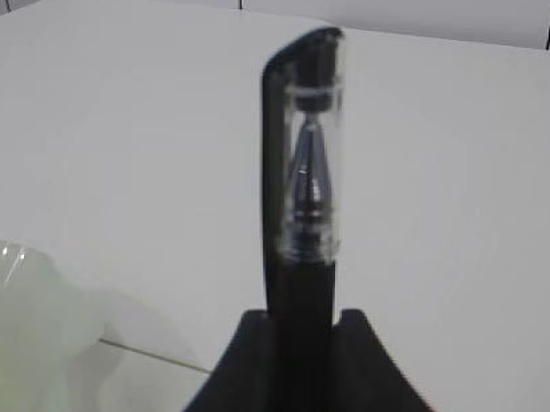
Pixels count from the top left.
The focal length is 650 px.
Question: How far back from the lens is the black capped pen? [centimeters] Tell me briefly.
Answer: The black capped pen sits about 10.4 centimeters away.

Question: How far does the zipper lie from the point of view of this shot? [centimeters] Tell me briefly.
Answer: I don't see the zipper anywhere in the frame.

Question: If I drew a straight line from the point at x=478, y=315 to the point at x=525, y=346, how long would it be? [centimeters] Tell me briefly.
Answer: It comes to 3.1 centimeters.

